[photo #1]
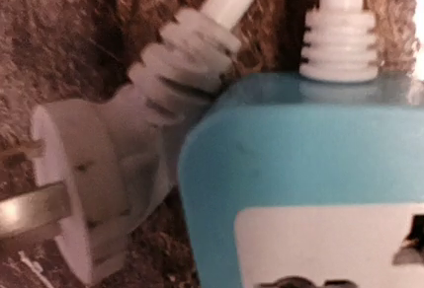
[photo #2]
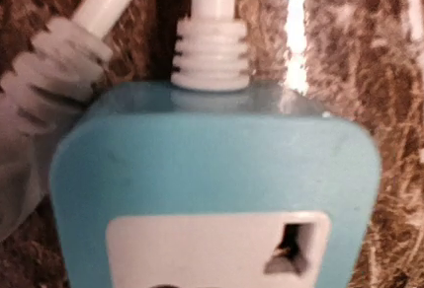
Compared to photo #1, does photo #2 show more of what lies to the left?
No

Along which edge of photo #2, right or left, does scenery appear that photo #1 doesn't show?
Right

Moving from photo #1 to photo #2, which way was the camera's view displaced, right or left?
Right

